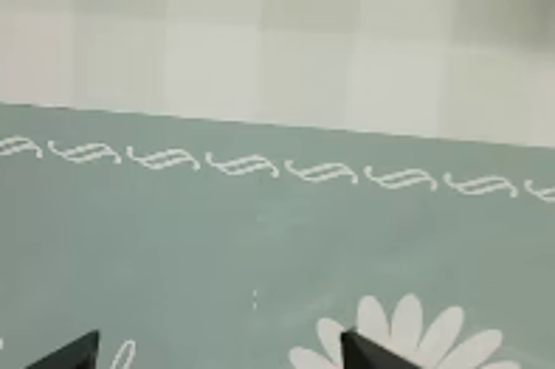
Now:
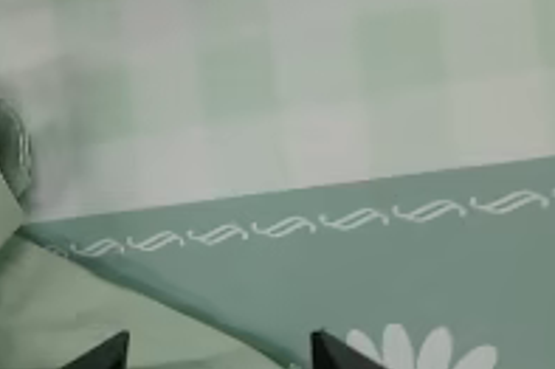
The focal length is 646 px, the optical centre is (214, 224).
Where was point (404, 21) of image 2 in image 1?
out of view
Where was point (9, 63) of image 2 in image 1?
out of view
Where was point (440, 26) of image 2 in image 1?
out of view
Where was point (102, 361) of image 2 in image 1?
on the gripper
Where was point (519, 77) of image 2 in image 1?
out of view
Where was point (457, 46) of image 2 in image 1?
out of view
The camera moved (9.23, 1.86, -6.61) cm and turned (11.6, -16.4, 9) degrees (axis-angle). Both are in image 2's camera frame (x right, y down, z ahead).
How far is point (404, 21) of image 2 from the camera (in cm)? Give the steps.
Same point in image 1: out of view, so can't triangulate
Depth ≈ 30.8 cm
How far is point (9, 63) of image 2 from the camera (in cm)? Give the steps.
Same point in image 1: out of view, so can't triangulate
Depth ≈ 36.9 cm
